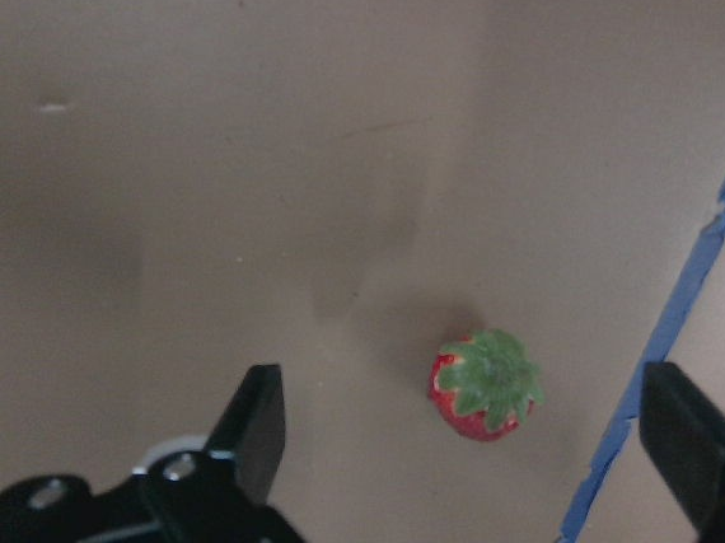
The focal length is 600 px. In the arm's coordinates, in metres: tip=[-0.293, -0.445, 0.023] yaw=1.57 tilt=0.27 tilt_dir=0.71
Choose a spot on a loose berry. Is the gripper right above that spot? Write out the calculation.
Loose berry: at (486, 385)
Where the gripper would land: (453, 363)
Error right in the image: about 0.008 m
Error up in the image: about -0.005 m
Image right, in the arm's axes = (cos(yaw), sin(yaw)) = (cos(1.57), sin(1.57)) = (0.001, 1.000)
Image up, in the arm's axes = (-sin(yaw), cos(yaw)) = (-1.000, 0.001)
Move = error right * image right + error up * image up = 0.008 * (0.001, 1.000) + (-0.005) * (-1.000, 0.001) = (0.005, 0.008) m
Target = tip + move = (-0.293, -0.445) + (0.005, 0.008) = (-0.288, -0.437) m
Distance to move = sqrt(0.005^2 + 0.008^2) = 0.009 m
Lined up (within 0.02 m)? 0.009 < 0.02, so yes
